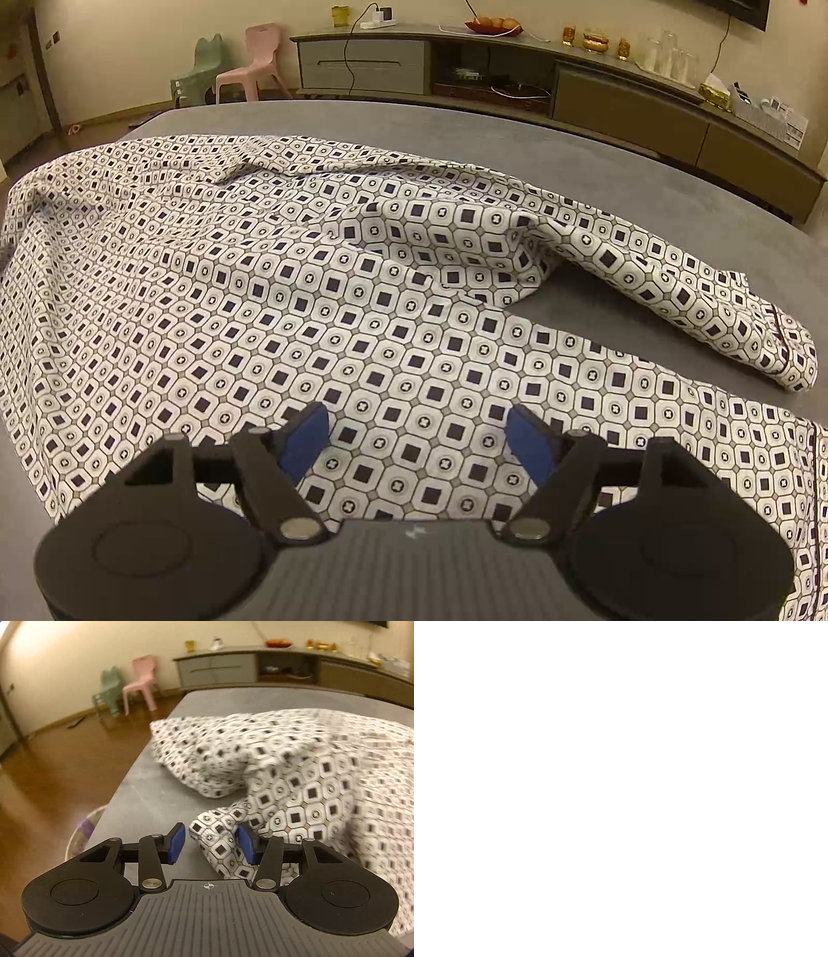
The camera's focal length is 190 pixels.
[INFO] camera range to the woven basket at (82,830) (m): 0.45
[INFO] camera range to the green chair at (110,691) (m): 1.67
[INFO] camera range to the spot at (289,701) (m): 0.29
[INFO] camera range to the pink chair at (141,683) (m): 1.55
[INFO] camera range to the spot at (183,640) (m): 1.42
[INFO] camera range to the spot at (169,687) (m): 1.81
